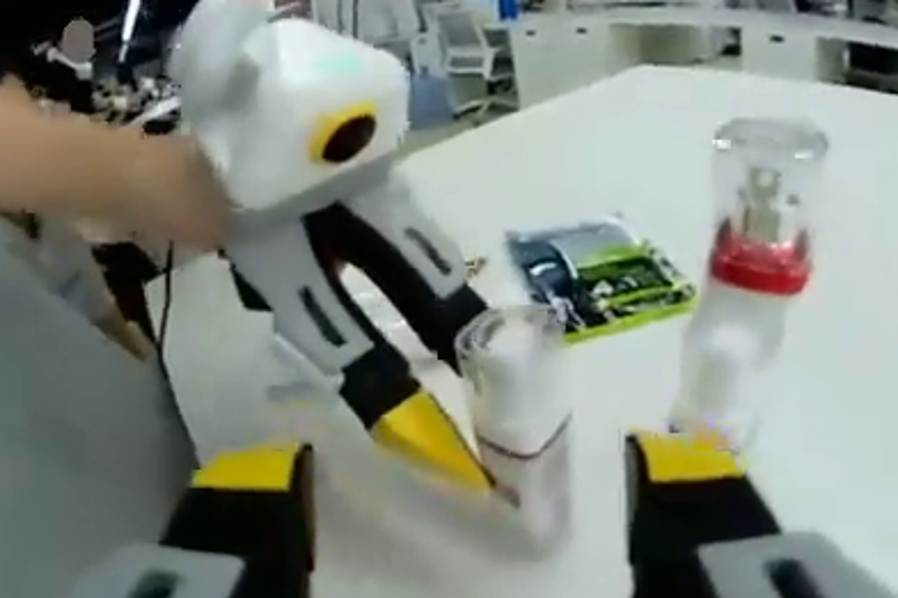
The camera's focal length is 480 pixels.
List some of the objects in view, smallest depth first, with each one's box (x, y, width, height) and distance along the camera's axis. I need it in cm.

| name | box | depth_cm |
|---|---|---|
| clear plastic bottle | [671, 119, 158, 335] | 13.0 |
| office chair | [435, 9, 85, 112] | 347.2 |

